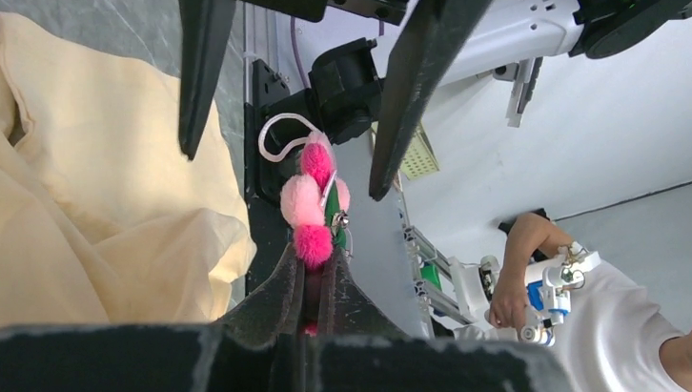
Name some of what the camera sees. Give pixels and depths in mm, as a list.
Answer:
- brooch [314, 245]: 123 mm
- white shirt [659, 338]: 942 mm

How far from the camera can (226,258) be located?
32.5 centimetres

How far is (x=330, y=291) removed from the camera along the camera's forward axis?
96 millimetres

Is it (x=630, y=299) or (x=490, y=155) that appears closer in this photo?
(x=630, y=299)

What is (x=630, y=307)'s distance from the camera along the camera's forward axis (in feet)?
3.356

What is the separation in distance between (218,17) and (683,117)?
1.859m

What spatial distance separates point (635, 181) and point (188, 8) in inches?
90.02

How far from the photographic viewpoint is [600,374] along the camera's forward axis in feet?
3.078

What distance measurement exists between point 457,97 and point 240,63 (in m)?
0.892

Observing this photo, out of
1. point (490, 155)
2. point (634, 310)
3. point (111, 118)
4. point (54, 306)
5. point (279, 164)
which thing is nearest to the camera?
point (54, 306)

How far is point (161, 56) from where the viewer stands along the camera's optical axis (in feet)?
1.211

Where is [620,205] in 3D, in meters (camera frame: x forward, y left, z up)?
(2.124, -1.411, -0.049)

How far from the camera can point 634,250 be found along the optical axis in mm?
2009

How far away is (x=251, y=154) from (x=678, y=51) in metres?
1.350

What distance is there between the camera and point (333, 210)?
0.455ft

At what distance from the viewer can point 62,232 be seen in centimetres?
20.1

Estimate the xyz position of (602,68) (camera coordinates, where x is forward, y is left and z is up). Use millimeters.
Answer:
(1219, -752, 374)

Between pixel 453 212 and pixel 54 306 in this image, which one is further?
pixel 453 212
